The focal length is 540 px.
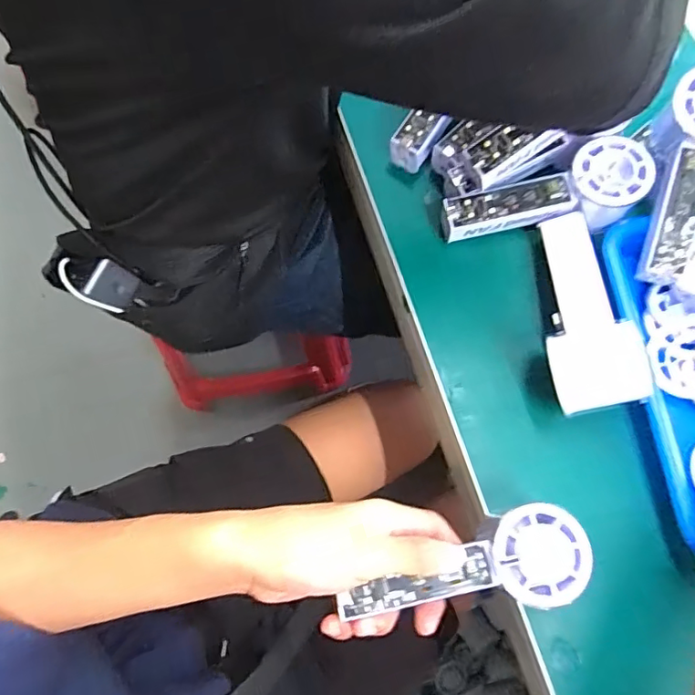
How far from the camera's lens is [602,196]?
396 mm

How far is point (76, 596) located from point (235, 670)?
187 millimetres

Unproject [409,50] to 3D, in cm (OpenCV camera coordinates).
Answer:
(2.7, -12.7, 22.9)

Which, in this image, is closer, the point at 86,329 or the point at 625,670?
the point at 625,670

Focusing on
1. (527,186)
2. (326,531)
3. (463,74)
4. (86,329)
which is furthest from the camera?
(86,329)

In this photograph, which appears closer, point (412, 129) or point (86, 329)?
point (412, 129)

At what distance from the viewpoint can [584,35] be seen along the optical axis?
204 millimetres

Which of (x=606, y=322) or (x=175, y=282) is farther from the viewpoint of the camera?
(x=175, y=282)

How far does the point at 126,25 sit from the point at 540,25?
0.717 feet

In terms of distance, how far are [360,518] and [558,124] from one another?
24.0 cm

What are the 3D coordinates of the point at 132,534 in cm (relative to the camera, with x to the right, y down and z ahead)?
(-12.7, 11.1, 31.8)

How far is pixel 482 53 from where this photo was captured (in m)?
0.22

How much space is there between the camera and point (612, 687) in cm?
36.3

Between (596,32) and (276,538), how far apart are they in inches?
11.37

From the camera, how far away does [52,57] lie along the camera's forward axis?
13.31 inches

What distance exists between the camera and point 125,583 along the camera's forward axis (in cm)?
31.7

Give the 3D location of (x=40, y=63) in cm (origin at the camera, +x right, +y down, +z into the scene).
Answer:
(-19.9, -18.5, 34.8)

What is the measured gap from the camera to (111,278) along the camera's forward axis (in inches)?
22.43

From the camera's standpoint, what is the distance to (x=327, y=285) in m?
0.58

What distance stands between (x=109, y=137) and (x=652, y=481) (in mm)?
468

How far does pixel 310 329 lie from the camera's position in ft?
2.06

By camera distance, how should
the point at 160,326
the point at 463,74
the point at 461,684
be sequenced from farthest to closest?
the point at 461,684 → the point at 160,326 → the point at 463,74

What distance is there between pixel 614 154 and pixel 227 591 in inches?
16.03
